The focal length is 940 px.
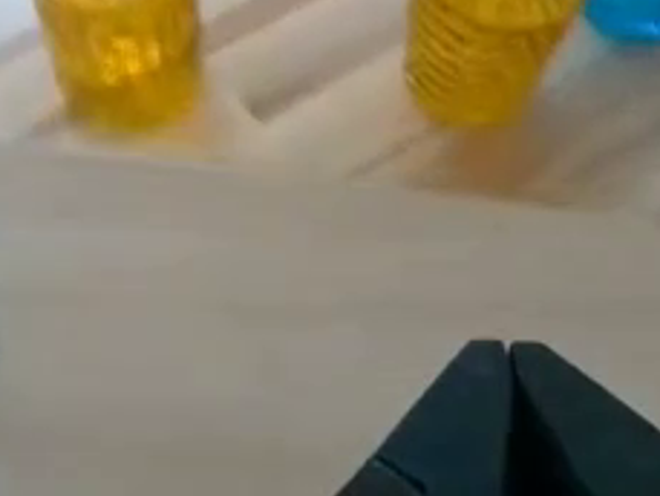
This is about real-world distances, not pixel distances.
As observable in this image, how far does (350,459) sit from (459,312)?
0.043 metres

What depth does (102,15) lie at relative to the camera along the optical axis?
344mm

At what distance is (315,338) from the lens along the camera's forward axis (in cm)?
21.4

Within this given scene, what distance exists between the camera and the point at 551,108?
0.426 meters

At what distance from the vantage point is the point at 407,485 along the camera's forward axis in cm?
6.9

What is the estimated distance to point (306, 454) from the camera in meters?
0.202

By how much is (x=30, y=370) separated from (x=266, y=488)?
0.185 feet

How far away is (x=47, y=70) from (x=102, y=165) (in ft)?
0.673

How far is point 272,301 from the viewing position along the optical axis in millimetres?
217

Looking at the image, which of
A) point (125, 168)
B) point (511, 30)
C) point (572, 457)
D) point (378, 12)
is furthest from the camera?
point (378, 12)

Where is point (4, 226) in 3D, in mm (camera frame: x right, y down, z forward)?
(-73, -5, 221)

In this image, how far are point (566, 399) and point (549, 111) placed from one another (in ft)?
1.175

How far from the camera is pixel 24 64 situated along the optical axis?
41.6 cm

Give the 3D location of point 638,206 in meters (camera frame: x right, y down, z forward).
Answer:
(0.138, -0.019, 0.406)

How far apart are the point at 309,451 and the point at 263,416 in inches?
0.49

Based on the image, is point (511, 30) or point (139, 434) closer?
point (139, 434)

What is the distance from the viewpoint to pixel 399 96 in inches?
16.65

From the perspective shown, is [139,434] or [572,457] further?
[139,434]

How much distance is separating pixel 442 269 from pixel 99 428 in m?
0.084

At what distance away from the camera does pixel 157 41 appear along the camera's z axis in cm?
36.5

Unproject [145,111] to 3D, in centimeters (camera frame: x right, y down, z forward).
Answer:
(-7.6, -5.7, 39.8)

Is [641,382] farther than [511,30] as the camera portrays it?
No

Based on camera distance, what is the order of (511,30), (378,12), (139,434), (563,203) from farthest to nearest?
1. (378,12)
2. (563,203)
3. (511,30)
4. (139,434)
